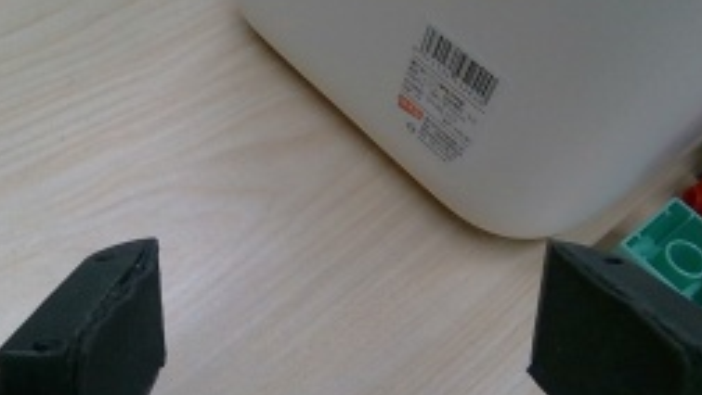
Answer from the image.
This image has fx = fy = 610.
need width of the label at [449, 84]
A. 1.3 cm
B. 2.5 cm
B. 2.5 cm
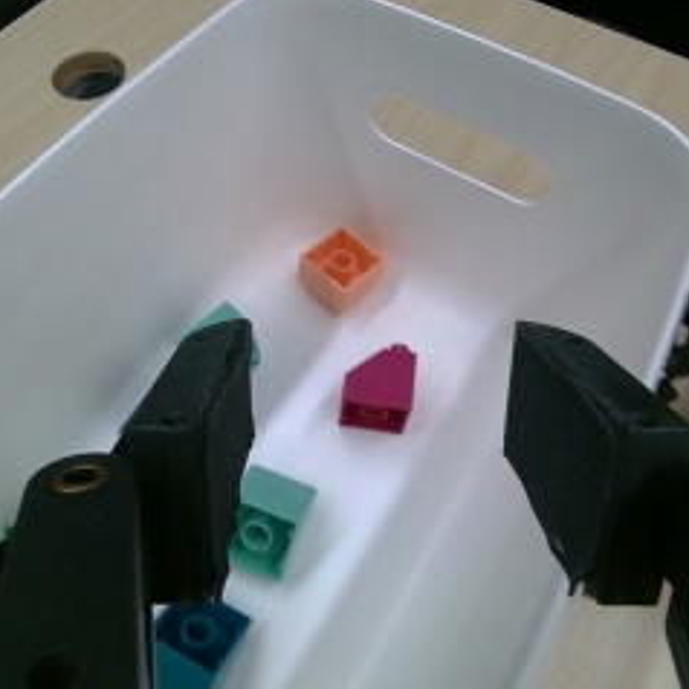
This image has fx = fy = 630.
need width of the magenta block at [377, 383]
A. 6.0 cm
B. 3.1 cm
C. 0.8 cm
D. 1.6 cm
B. 3.1 cm
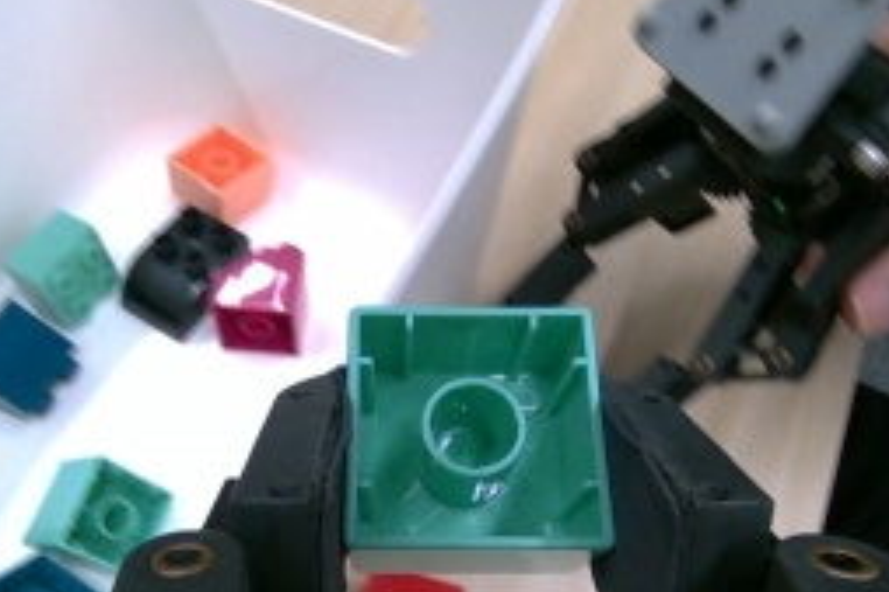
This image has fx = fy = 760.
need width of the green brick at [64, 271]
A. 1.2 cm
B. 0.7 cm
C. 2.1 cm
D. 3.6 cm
D. 3.6 cm
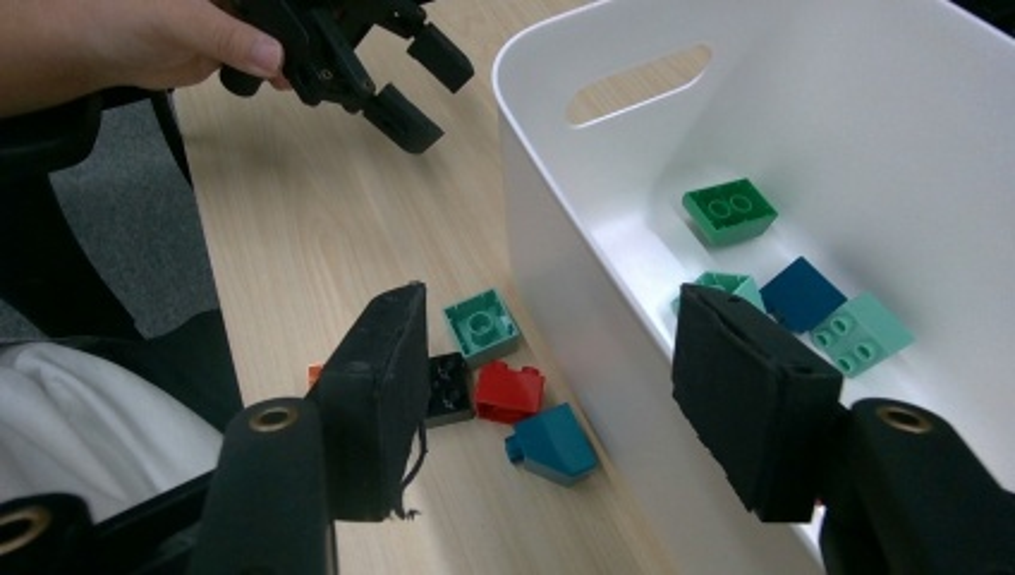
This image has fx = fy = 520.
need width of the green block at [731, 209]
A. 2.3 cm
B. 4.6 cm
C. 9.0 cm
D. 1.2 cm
B. 4.6 cm
